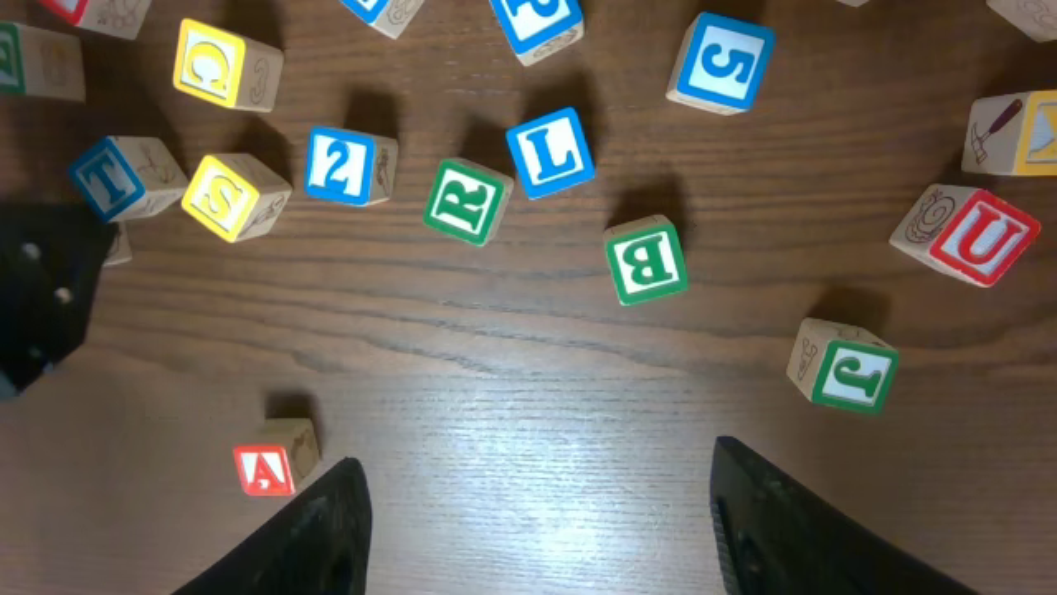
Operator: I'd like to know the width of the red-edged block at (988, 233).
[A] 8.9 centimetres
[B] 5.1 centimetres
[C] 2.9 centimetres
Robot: C
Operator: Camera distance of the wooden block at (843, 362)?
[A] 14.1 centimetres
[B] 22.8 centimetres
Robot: B
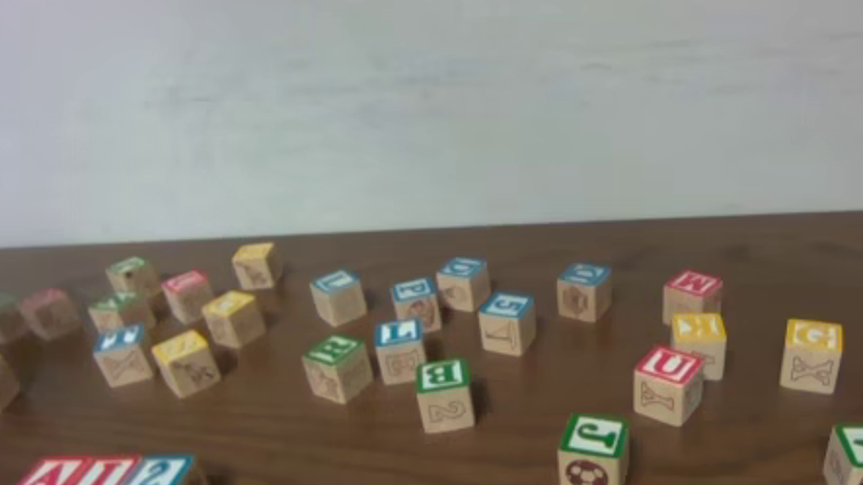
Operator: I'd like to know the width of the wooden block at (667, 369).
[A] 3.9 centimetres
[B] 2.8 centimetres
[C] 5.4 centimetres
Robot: A
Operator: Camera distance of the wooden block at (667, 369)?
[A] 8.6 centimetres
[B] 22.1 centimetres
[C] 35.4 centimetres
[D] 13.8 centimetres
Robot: C
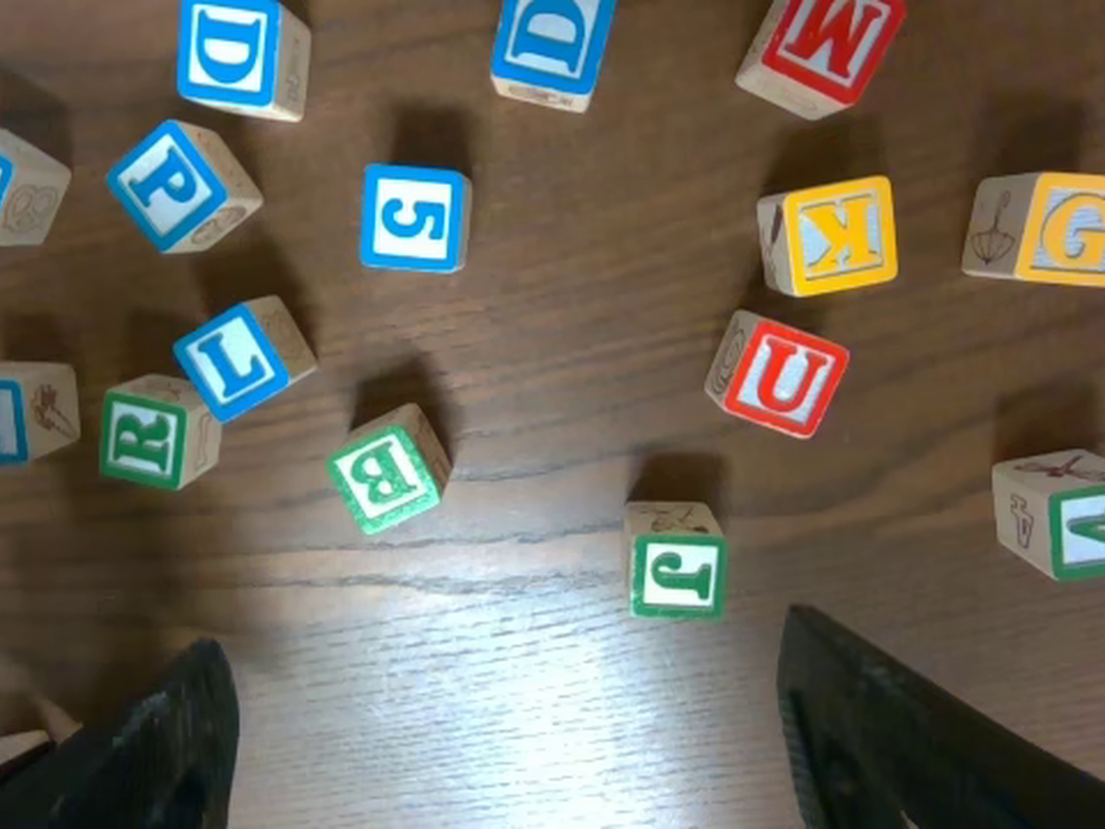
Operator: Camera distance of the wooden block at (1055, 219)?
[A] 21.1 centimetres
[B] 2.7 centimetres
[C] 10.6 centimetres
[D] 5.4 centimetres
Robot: A
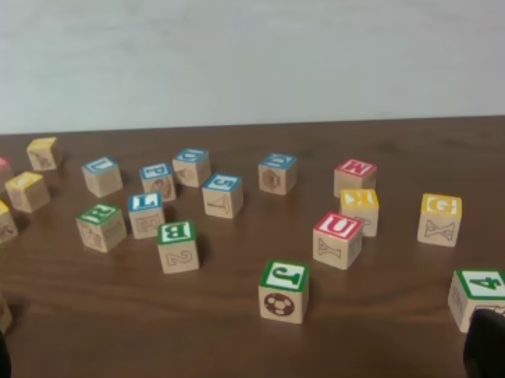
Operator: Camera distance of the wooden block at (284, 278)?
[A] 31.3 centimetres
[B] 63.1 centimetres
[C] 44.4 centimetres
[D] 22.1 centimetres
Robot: A
